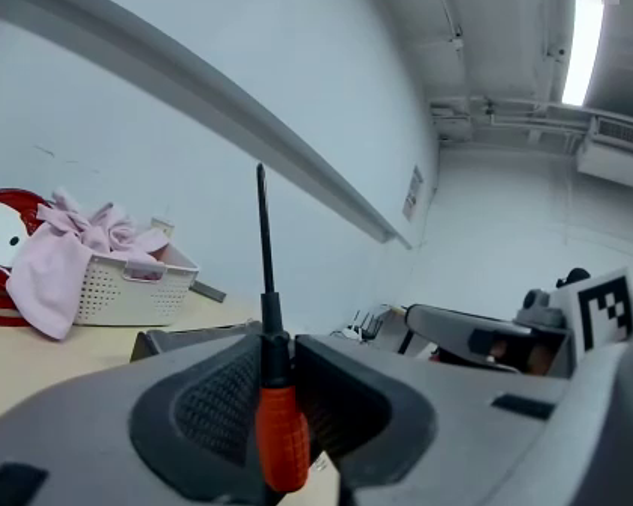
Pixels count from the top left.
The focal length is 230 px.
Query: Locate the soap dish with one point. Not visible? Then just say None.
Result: None
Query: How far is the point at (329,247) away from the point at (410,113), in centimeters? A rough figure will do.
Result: The point at (329,247) and the point at (410,113) sit about 150 cm from each other.
